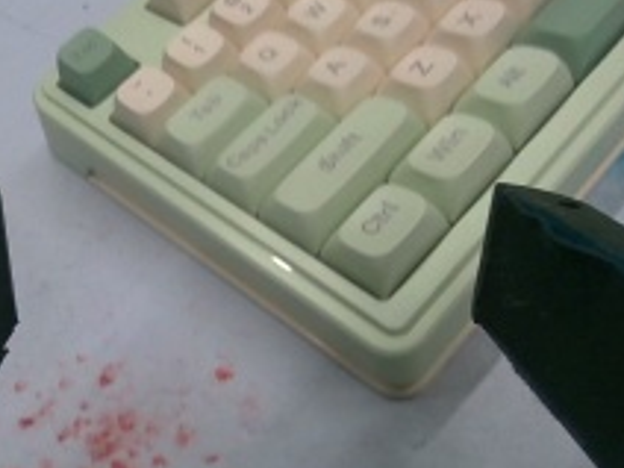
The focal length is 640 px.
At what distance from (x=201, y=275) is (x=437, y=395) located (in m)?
0.069

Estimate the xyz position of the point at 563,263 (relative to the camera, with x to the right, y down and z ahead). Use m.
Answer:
(0.032, 0.004, 0.090)

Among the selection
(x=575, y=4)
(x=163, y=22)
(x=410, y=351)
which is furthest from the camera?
(x=163, y=22)

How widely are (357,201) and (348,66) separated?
0.128 ft

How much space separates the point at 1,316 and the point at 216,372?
0.071 meters

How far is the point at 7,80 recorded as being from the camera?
24.5 cm

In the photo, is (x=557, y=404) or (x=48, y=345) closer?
(x=557, y=404)

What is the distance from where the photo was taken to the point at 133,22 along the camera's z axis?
7.73 inches

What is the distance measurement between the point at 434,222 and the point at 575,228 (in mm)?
48

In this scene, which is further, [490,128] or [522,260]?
[490,128]

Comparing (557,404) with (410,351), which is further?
(410,351)

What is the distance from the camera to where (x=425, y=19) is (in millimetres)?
171

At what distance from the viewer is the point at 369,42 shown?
16.8 centimetres

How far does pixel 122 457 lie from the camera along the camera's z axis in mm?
146

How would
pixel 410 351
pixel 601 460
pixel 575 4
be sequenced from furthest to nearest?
pixel 575 4 > pixel 410 351 > pixel 601 460

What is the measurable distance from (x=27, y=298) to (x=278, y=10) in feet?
0.362

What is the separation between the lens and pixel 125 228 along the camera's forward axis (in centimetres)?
18.8

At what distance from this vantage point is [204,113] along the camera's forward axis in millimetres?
162

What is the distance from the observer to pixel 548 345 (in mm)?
93

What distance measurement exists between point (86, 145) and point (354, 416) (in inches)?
4.12

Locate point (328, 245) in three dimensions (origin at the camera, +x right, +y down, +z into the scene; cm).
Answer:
(0.3, 0.3, 14.0)

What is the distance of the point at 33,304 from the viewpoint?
0.584 feet

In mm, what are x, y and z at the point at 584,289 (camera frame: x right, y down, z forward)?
(34, 7, 87)
